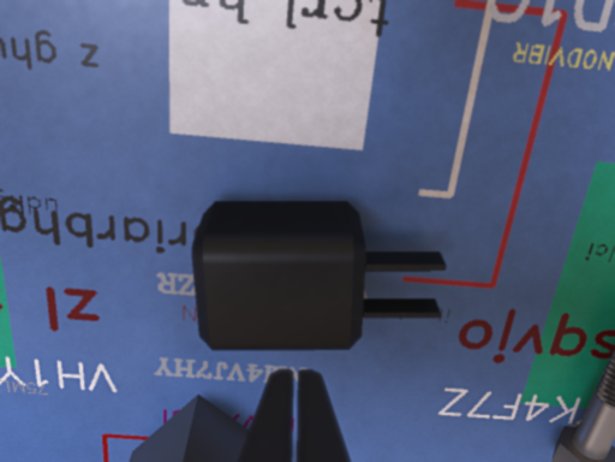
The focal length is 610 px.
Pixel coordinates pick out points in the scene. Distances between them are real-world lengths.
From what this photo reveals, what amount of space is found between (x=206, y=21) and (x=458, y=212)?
0.076 metres

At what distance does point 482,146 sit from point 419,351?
61 mm

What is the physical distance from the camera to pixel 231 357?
17.2cm

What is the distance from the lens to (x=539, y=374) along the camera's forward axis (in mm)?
175

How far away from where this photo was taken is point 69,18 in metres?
0.132

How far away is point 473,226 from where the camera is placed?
15.4 centimetres

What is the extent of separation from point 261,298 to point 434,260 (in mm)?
40

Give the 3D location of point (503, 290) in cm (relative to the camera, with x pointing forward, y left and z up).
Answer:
(16.3, -5.3, -1.6)

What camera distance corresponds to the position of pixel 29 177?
14.8 centimetres

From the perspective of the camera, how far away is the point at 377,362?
17.3 centimetres

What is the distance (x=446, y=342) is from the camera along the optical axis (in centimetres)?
17.0

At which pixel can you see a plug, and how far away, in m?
[293, 276], 0.130 m

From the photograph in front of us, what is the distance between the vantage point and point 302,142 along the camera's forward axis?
0.474ft

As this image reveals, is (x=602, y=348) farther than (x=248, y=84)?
Yes

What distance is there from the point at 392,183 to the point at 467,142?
0.020 metres

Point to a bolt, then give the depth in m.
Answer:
[592, 426], 0.170 m

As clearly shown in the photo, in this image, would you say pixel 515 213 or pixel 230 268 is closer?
pixel 230 268

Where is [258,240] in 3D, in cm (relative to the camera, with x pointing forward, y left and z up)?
(12.9, 1.0, -0.2)
